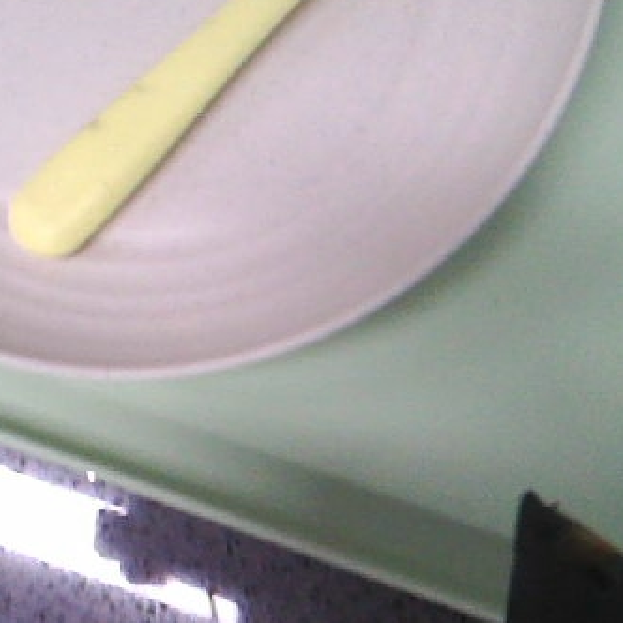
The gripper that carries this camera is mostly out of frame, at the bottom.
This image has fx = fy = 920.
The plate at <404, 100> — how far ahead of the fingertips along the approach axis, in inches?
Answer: 5.9 in
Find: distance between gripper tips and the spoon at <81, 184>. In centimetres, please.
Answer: 14.4 cm
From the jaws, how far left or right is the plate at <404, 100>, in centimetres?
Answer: right 5.1 cm
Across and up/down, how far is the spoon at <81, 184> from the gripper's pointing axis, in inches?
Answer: left 1.3 in, up 1.0 in
